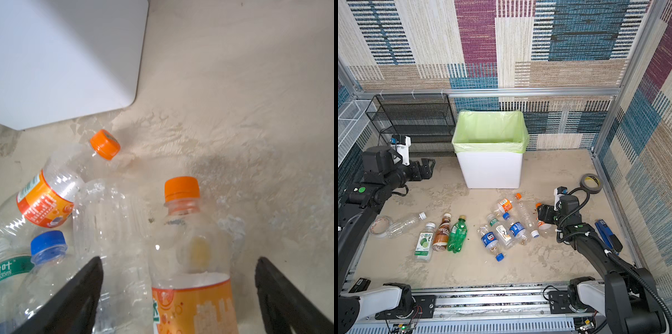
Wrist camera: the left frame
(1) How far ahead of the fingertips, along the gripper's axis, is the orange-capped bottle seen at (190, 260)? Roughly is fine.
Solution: 3 cm.
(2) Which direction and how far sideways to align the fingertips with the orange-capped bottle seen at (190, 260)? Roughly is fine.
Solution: 1 cm right.
